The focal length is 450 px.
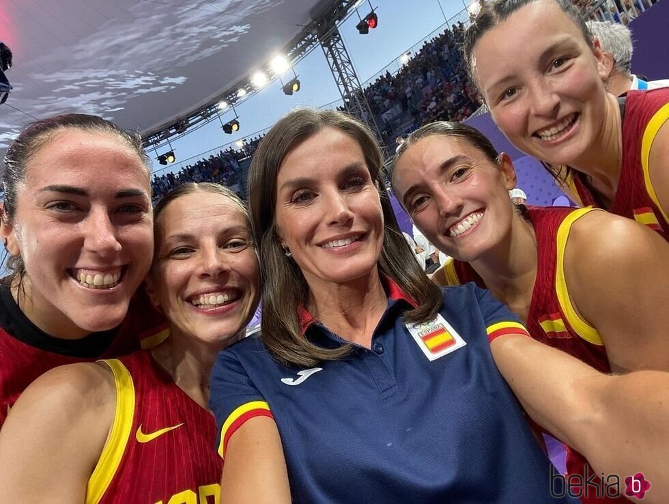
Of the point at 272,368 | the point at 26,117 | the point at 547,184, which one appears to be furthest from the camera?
the point at 26,117

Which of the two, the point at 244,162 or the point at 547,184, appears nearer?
the point at 547,184

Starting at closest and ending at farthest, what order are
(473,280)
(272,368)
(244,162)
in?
(272,368) < (473,280) < (244,162)

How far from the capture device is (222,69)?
44.1 ft

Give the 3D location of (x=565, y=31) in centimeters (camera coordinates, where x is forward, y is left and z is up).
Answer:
(171, -88, 84)

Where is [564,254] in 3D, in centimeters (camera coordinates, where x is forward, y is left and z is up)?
(148, -76, -1)

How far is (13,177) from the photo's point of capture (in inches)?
60.9

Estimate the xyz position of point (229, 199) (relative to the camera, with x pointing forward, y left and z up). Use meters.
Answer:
(1.89, 0.44, 0.22)

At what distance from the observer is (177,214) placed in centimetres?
175

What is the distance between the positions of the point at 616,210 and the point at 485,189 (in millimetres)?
540

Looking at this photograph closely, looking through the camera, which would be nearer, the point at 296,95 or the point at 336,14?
the point at 336,14

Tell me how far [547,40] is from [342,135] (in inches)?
33.7

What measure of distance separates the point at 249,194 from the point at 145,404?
2.65ft

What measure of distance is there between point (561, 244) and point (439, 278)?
0.91 metres

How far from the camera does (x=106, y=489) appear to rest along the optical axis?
1.29 meters

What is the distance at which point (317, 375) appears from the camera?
4.35 feet

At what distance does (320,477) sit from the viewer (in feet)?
3.68

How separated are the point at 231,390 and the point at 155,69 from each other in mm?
12747

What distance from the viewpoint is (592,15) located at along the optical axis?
18.2ft

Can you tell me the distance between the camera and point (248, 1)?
1037 centimetres

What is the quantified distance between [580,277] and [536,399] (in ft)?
1.55

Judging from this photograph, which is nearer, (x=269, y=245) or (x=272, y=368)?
(x=272, y=368)

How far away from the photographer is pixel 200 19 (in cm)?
1053
